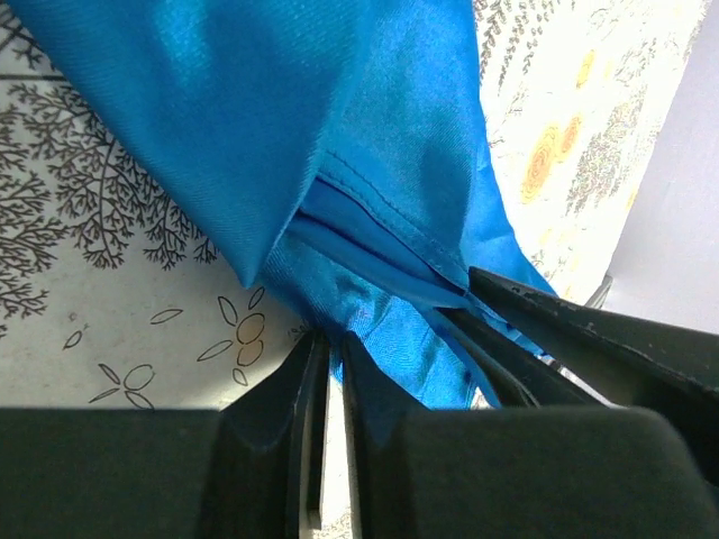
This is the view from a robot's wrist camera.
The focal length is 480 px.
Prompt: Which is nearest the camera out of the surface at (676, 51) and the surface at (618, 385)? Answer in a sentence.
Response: It's the surface at (618, 385).

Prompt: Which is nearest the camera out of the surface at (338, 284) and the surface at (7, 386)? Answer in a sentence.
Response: It's the surface at (7, 386).

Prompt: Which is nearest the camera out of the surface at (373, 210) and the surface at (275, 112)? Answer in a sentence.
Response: It's the surface at (275, 112).

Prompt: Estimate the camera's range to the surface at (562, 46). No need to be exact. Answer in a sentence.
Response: That's 223 mm.

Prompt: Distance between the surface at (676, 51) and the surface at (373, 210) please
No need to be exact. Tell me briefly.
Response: Approximately 449 mm.

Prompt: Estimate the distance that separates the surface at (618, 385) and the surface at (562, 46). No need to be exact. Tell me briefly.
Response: About 162 mm.

